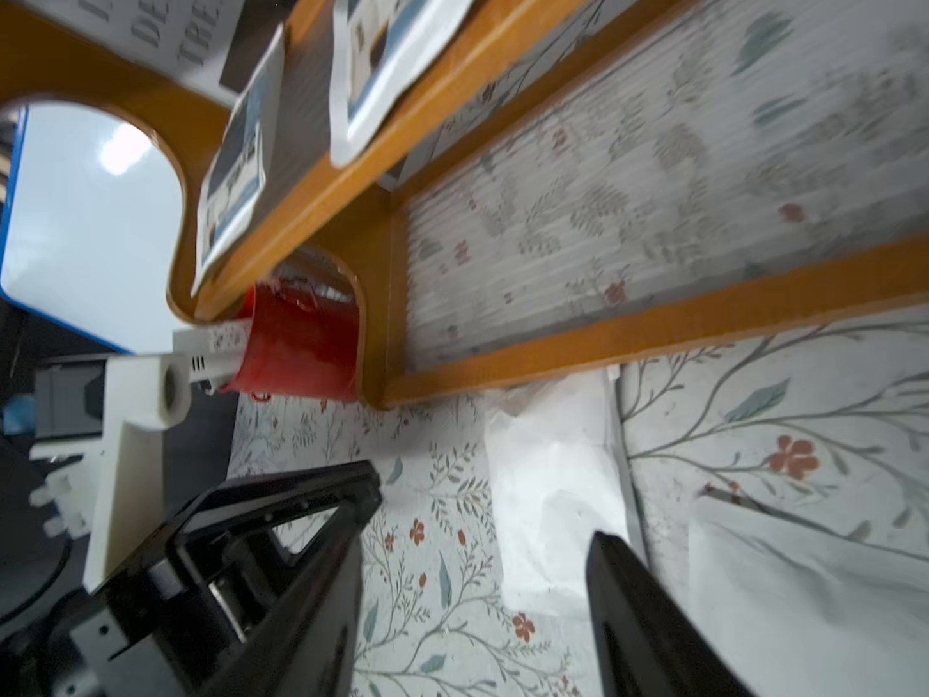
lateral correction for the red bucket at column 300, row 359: Left
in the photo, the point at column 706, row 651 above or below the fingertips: Below
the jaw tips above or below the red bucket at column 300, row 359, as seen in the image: Below
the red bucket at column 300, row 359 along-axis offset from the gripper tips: 24.2 cm
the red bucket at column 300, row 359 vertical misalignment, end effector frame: 10.4 cm down
